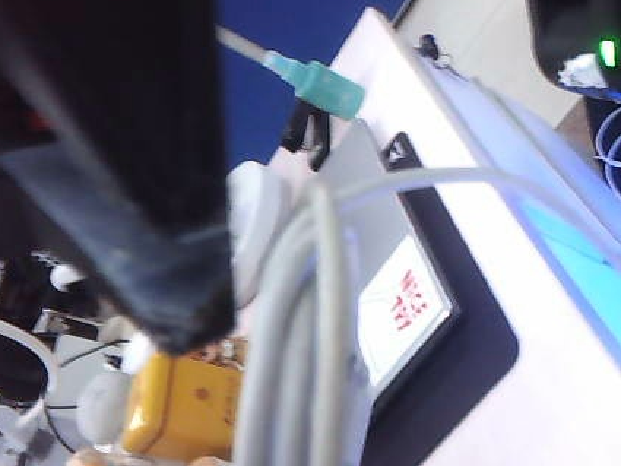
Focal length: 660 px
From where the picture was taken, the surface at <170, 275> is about 10 cm away.
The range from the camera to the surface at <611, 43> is 26 cm.
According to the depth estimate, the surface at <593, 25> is 27 cm from the camera.
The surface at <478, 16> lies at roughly 199 cm from the camera.
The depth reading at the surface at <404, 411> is 50 cm.
